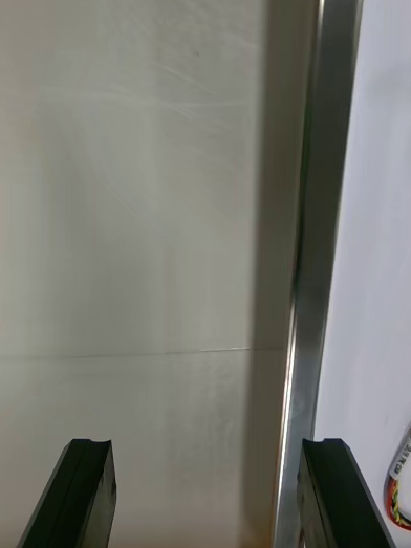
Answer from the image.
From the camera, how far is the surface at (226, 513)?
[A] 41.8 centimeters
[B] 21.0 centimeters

B

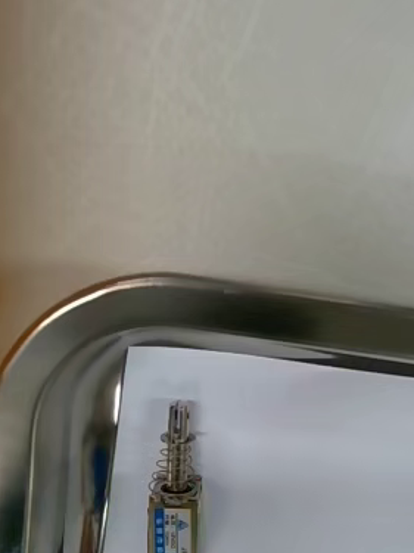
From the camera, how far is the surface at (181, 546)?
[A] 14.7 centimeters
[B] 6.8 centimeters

A

